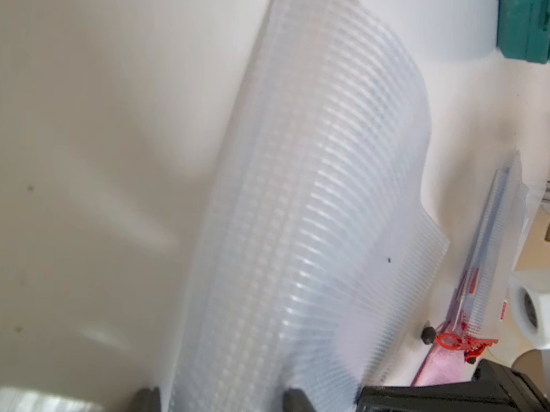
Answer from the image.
Query: Is it the point at (475, 234) or the point at (150, 89) that's farther from the camera?
Result: point at (475, 234)
Query: In this picture, how far from the camera is the point at (198, 90), in cm?
Result: 7.5
Query: Is the point at (82, 392) or the point at (533, 33) the nearer one?
Result: point at (82, 392)
